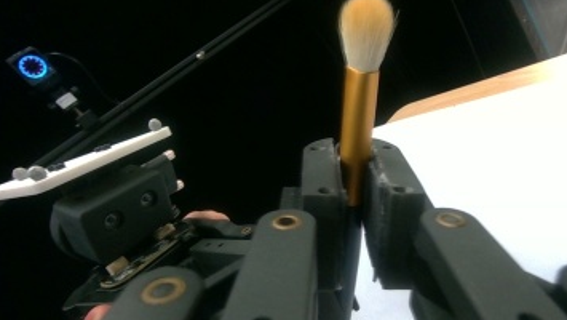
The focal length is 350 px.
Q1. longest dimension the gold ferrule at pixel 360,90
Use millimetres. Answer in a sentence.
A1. Measured along its longest side, the gold ferrule at pixel 360,90 is about 39 millimetres.

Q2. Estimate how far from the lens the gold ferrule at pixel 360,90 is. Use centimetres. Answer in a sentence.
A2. The camera is separated from the gold ferrule at pixel 360,90 by 9.7 centimetres.

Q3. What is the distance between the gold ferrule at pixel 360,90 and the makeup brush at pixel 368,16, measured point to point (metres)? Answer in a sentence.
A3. The 3D distance between the gold ferrule at pixel 360,90 and the makeup brush at pixel 368,16 comes to 0.019 metres.

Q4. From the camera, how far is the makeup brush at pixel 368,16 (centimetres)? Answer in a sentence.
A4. The makeup brush at pixel 368,16 lies at roughly 9.0 centimetres from the camera.

